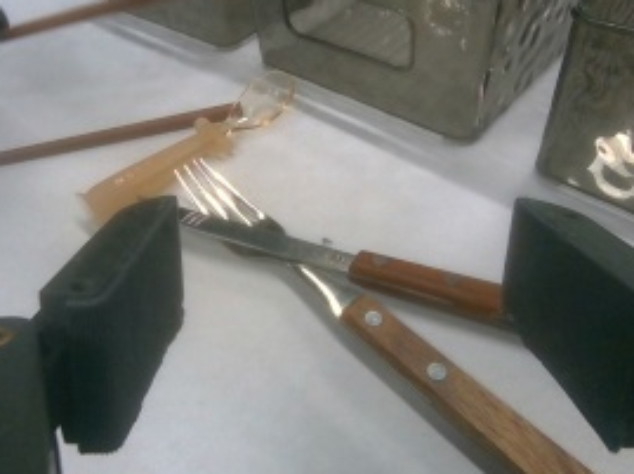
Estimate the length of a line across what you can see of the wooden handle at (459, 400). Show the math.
Real size ≈ 1.4 cm
Endpoints: (446, 418), (475, 381)
Size in the image = sqrt((475 - 446)^2 + (418 - 381)^2) = 47 px
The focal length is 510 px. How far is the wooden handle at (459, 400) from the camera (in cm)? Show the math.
Depth = focal length * real size / size in the image = 510 * 1.4 / 47 = 15.2 cm
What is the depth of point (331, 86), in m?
0.294
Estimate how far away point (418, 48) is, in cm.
23.4
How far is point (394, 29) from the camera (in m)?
0.242
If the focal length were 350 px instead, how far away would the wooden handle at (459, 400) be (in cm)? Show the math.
Depth = focal length * real size / size in the image = 350 * 1.4 / 47 = 10.4 cm
